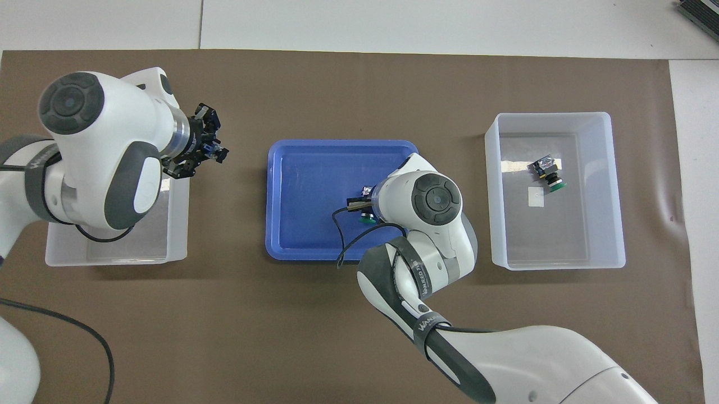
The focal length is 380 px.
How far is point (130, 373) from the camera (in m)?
0.82
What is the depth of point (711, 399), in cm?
82.3
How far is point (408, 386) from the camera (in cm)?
82.6
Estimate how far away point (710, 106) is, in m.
0.92
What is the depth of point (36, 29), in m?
0.94
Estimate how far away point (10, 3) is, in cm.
94.8
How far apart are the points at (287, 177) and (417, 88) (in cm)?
37.6
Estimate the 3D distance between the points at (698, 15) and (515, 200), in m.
0.64
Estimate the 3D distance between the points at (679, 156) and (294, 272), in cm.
93.1
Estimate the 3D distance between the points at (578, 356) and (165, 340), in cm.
78.3
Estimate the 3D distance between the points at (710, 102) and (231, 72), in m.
1.15
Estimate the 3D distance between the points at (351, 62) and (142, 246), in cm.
63.9
